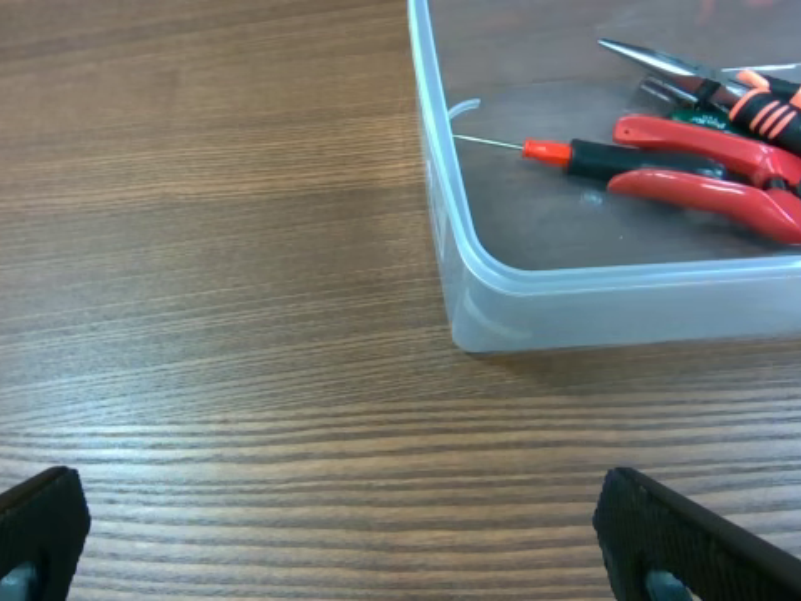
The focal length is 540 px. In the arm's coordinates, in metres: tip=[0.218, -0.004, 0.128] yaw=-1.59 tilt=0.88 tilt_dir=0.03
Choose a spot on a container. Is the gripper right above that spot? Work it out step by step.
Container: pixel (558, 276)
Going straight down, the gripper lands at: (362, 524)
Gap right in the image ≈ 0.063 m
Gap up in the image ≈ 0.068 m
Image right, in the arm's axes = (cos(yaw), sin(yaw)) = (cos(-1.59), sin(-1.59)) = (-0.019, -1.000)
Image up, in the arm's axes = (-sin(yaw), cos(yaw)) = (1.000, -0.019)
Move = gap right × image right + gap up × image up = 0.063 × (-0.019, -1.000) + 0.068 × (1.000, -0.019) = (0.067, -0.064) m
New position = tip + move = (0.218, -0.004) + (0.067, -0.064) = (0.285, -0.068) m
Distance to move = √(0.067² + (-0.064)²) = 0.093 m
Lined up (within 0.02 m)? 0.093 ≥ 0.02, so no
